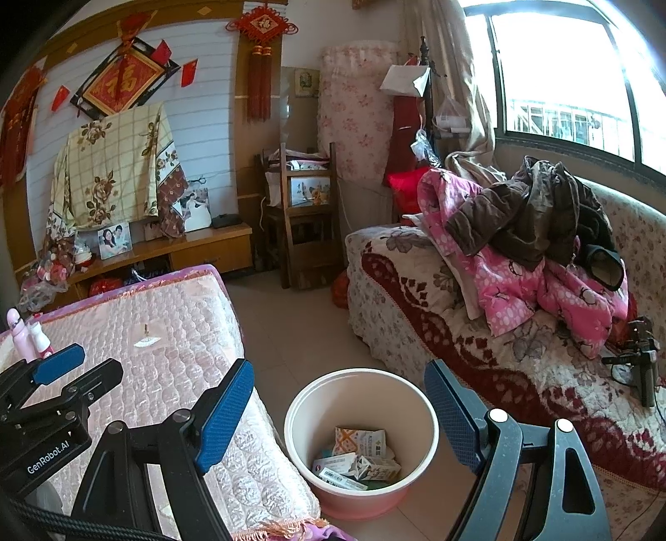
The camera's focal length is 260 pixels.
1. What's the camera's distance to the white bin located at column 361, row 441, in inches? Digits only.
20.8
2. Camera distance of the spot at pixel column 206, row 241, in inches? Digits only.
54.0
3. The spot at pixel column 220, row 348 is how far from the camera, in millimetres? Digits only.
433
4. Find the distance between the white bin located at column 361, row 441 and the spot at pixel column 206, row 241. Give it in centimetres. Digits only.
135.5
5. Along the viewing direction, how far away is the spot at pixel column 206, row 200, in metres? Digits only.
1.525
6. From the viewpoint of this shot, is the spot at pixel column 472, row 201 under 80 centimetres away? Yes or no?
Yes
